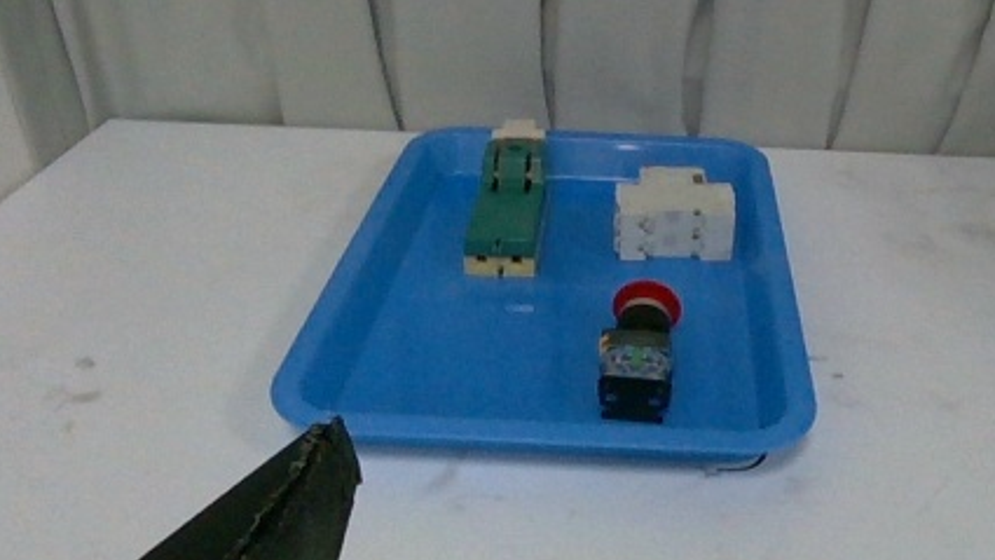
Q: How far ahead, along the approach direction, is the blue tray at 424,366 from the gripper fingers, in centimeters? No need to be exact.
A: 33 centimeters
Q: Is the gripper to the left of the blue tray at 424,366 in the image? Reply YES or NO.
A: NO
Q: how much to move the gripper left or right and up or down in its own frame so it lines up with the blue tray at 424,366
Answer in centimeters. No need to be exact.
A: left: 12 centimeters, down: 25 centimeters
